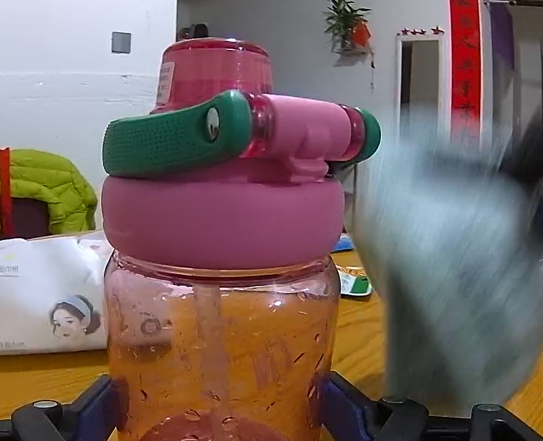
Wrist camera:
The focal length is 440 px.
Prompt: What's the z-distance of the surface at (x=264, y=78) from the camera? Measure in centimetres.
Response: The depth is 11.0 cm.

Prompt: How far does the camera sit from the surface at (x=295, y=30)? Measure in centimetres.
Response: That's 334.9 cm.

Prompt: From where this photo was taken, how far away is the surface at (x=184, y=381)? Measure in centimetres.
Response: 10.2 cm, roughly.

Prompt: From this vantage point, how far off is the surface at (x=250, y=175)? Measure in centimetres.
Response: Close to 9.6 cm.

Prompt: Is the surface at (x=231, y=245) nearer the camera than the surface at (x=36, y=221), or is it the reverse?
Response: I'd say the surface at (x=231, y=245).

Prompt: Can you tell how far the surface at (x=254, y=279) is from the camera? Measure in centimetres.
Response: Roughly 10.1 cm.

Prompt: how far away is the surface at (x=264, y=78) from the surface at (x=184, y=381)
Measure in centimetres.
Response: ~8.0 cm

